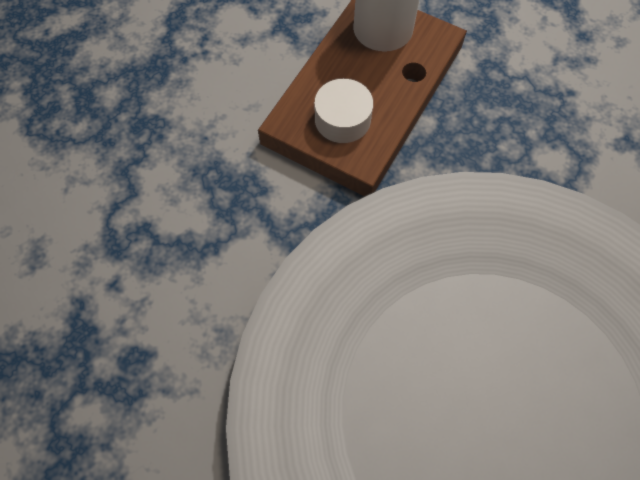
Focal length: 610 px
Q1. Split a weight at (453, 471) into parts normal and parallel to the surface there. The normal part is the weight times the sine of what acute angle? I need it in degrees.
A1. 90

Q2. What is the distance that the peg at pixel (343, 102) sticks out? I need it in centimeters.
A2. 1.5

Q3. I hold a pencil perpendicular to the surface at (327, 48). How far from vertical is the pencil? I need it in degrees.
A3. 0

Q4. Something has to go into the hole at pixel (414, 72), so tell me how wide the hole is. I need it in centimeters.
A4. 1.3

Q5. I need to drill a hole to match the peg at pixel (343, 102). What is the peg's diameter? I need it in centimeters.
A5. 3.0

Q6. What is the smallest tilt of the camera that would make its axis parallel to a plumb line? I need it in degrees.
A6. 23

